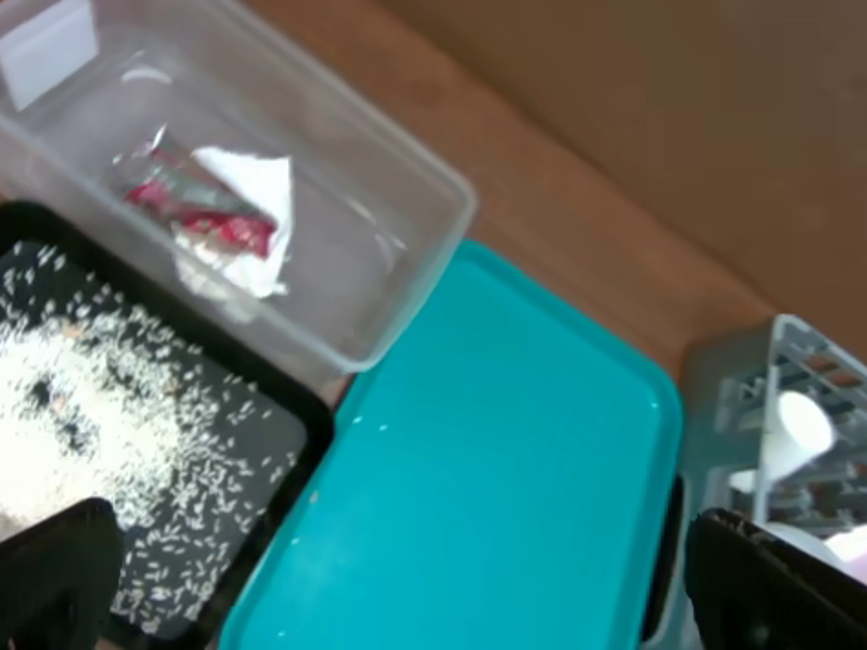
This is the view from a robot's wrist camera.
Test item: indicate whether the black tray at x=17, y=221 is located left or right of the gripper.
(A) right
(B) left
(B) left
Give the along-axis distance from the fingertip plane to the black tray.
(A) 31.8 cm
(B) 55.1 cm
(A) 31.8 cm
